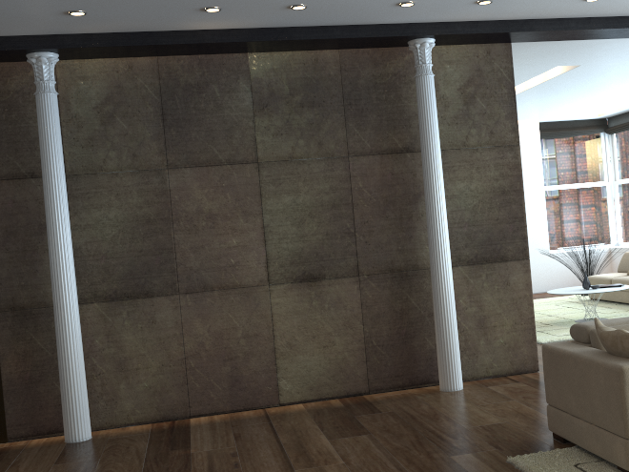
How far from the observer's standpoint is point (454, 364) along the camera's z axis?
270 inches

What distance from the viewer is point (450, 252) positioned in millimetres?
7198

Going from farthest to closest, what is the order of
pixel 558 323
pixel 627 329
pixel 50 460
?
1. pixel 558 323
2. pixel 50 460
3. pixel 627 329

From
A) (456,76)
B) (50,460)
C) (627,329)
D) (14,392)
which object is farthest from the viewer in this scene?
(456,76)

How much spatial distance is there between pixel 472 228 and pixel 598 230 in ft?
28.3

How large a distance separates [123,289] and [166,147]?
1174mm

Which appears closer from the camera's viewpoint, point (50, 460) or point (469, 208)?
point (50, 460)

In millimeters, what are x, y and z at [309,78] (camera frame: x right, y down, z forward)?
(-40, -1302, 7028)

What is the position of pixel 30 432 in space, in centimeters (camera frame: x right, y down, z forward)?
(-217, 151, 669)

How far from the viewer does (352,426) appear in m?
6.00

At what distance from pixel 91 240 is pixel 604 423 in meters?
4.17

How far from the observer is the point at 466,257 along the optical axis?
23.7ft

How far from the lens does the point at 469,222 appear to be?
7.22 meters

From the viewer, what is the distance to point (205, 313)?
689 cm

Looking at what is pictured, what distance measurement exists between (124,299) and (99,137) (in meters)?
1.29

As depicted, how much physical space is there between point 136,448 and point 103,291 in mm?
1358

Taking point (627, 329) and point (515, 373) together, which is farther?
point (515, 373)

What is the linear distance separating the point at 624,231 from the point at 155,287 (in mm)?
10439

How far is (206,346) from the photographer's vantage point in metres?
6.89

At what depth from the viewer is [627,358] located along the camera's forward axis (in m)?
4.35

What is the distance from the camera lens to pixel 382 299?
7104 millimetres

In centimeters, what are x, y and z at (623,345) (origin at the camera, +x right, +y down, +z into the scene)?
(161, 57, 430)

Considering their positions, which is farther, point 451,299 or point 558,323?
point 558,323
